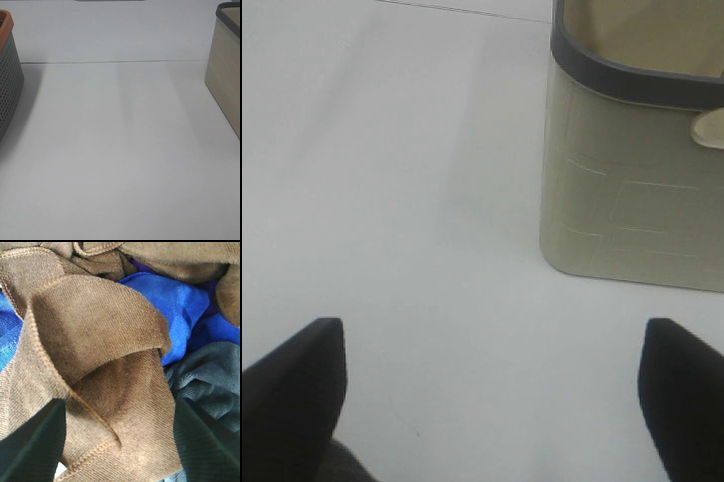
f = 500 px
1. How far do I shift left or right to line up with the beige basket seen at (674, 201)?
12.2 cm right
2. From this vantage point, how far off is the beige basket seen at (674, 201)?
32.9 cm
